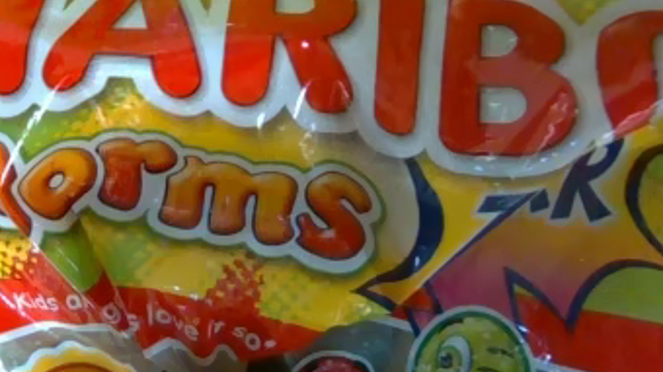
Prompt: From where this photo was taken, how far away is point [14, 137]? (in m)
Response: Roughly 0.081 metres

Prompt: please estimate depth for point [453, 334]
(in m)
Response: Roughly 0.094 metres

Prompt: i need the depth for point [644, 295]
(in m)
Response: Roughly 0.100 metres

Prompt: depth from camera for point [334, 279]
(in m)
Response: Roughly 0.089 metres

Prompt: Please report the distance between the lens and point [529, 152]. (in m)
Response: Roughly 0.093 metres

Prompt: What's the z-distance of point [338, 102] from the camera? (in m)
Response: Roughly 0.087 metres

